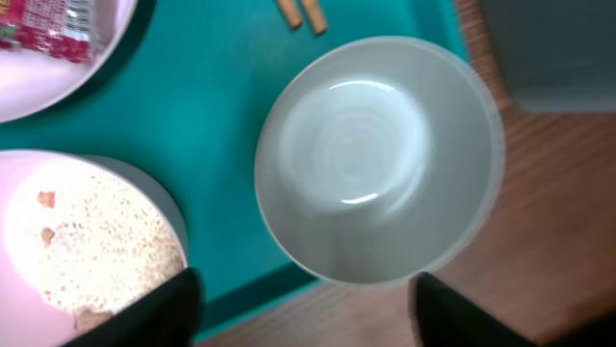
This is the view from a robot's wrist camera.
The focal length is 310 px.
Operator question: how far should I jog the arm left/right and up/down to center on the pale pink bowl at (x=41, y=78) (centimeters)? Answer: 13.8 to the left, 4.6 up
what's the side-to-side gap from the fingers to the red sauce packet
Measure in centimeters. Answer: 11.9 to the left
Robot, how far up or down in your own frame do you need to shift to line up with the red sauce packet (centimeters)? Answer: 7.1 up
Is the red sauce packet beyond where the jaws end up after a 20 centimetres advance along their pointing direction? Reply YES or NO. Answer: NO.
